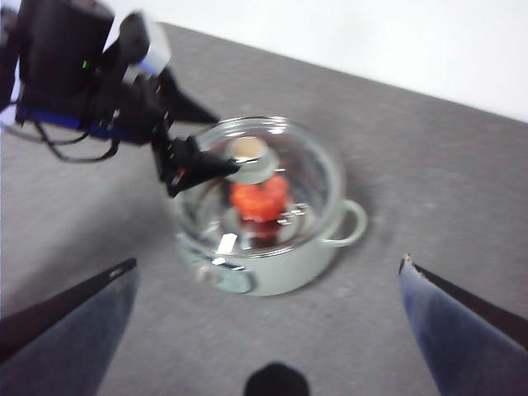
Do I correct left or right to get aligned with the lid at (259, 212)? left
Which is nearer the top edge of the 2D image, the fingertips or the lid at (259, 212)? the lid at (259, 212)
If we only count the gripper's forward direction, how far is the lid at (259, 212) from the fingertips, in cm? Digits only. 37.4
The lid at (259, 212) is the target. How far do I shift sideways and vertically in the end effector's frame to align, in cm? left: 1.5; down: 14.2
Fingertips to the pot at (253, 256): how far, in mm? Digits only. 302
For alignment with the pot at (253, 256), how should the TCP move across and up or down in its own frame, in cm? left: 1.9; down: 14.8
